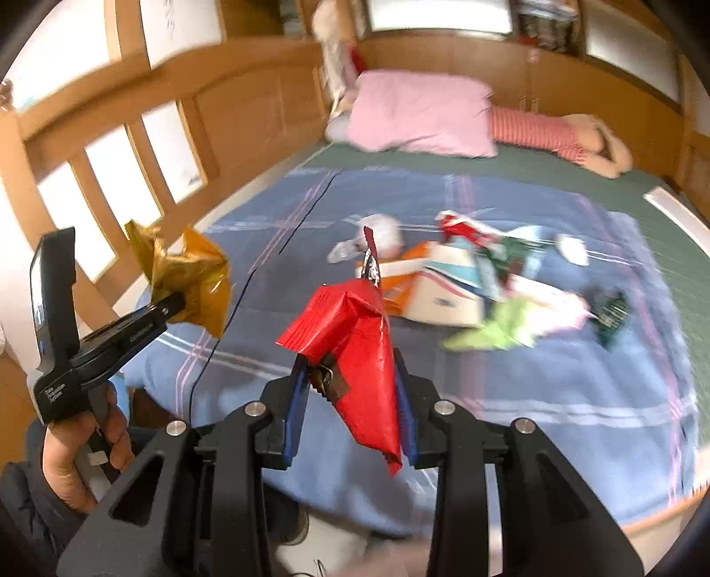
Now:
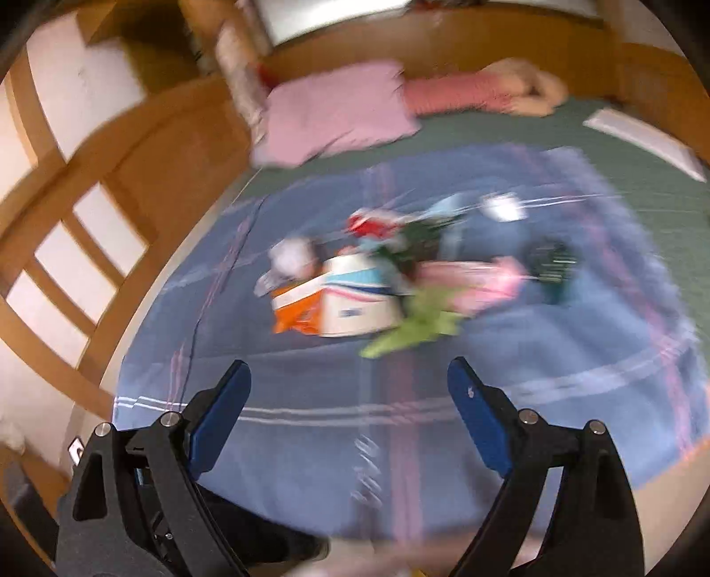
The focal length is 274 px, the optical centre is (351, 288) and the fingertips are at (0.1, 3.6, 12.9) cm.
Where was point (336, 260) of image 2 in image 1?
[439, 248]
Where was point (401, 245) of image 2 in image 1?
[501, 253]
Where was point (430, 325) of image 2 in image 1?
[509, 334]
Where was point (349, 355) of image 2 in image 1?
[428, 343]
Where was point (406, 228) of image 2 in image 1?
[503, 240]
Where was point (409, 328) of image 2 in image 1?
[488, 332]
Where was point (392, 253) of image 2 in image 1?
[493, 258]
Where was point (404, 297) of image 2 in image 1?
[492, 302]
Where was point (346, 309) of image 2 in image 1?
[441, 298]
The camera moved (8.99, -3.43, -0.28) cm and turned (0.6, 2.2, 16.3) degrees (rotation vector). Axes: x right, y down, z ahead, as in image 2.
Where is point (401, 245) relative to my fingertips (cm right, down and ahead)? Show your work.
In image 1: (501, 253)
Lens distortion: too large to triangulate
Estimated depth ≈ 29.2 cm
Right of the camera = (x − centre x) × depth ÷ focal length = (401 − 351) × 29.2 ÷ 274 = 5.3 cm
Down from the camera = (y − centre y) × depth ÷ focal length = (245 − 288) × 29.2 ÷ 274 = -4.6 cm
Offset = (right, down, depth) − fingertips = (5.3, -4.6, 29.2) − (0.1, 3.6, 12.9) = (5.2, -8.2, 16.3) cm
Between the fingers? no
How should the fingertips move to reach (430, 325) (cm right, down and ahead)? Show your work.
In image 1: (509, 334)
Lens distortion: too large to triangulate
Estimated depth ≈ 26.3 cm
Right of the camera ≈ 7.9 cm
Down from the camera ≈ 3.7 cm
Offset = (right, down, depth) − fingertips = (7.9, 3.7, 26.3) − (0.1, 3.6, 12.9) = (7.8, 0.1, 13.4) cm
Between the fingers? no
